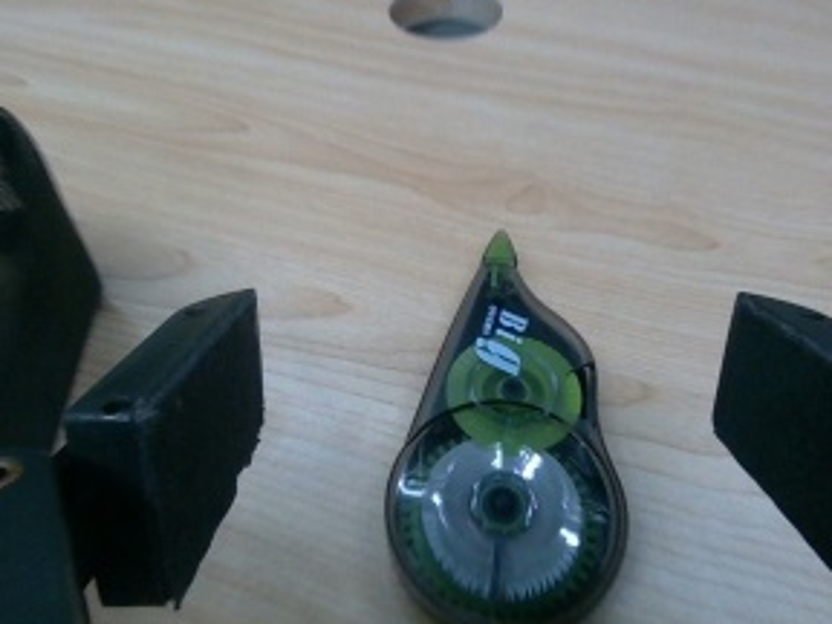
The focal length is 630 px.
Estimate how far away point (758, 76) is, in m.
0.242
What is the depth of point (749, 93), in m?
0.235
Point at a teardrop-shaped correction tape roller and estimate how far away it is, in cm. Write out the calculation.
Location: (507, 509)
Edges: (421, 407), (619, 486)
Apparent span = √((619 - 421)² + (486 - 407)²) = 213 px
Real span ≈ 4.6 cm
Depth = focal length × real span / apparent span = 630 × 4.6 / 213 = 13.6 cm
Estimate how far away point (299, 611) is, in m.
0.128
